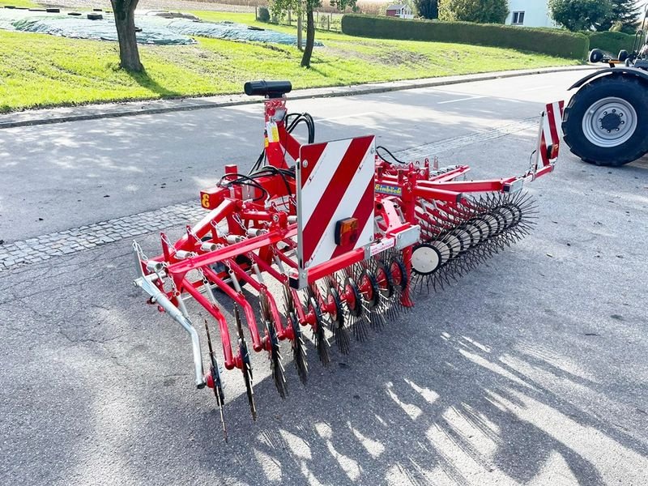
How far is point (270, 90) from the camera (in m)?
3.848
